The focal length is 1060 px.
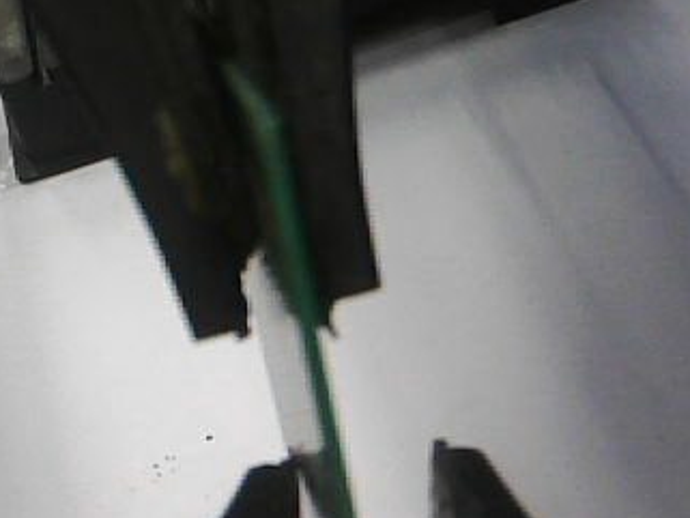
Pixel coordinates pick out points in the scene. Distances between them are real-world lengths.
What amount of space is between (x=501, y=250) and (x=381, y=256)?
0.123 ft

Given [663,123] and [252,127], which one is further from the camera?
[663,123]

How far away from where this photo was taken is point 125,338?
0.325m

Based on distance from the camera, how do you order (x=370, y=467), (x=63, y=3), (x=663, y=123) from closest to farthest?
(x=63, y=3) < (x=370, y=467) < (x=663, y=123)

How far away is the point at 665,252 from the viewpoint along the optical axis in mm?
322

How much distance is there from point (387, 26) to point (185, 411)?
0.515ft

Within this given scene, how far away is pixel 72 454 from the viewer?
0.306 m

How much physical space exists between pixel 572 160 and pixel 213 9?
0.268m

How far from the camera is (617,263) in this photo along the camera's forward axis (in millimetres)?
322

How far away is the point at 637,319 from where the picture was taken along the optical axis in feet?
1.020

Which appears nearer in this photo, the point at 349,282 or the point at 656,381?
the point at 349,282

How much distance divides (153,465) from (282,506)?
21.0 centimetres

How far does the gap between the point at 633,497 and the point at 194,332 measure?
0.218 meters

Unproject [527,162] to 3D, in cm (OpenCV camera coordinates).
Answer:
(6.0, -3.2, 34.6)

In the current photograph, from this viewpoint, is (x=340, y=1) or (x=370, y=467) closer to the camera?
(x=340, y=1)

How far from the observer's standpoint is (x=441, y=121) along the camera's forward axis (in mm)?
359

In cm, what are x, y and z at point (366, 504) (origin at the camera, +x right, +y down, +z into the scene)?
(0.6, 6.7, 28.9)

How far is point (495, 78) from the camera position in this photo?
36.7cm

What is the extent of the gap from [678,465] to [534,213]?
0.296 ft

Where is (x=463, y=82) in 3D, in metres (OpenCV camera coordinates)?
(0.041, -0.061, 0.367)

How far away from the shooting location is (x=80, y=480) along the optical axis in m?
0.301

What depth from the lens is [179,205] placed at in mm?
88

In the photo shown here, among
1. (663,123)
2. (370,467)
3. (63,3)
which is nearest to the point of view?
(63,3)
